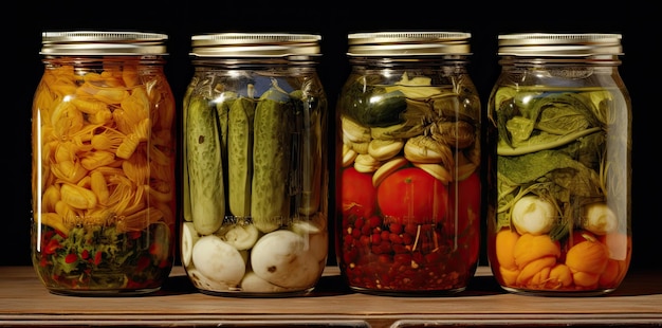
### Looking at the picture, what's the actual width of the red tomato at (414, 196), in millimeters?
I'd put it at 48 millimeters.

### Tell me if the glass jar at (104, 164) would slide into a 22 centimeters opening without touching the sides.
Yes

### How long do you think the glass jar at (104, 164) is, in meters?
Around 0.175 meters long.

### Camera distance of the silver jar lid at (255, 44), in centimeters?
Roughly 116.6 centimeters from the viewpoint.

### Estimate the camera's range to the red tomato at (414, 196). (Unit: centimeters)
116.3 centimeters.

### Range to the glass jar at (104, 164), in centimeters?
Depth: 115.9 centimeters.

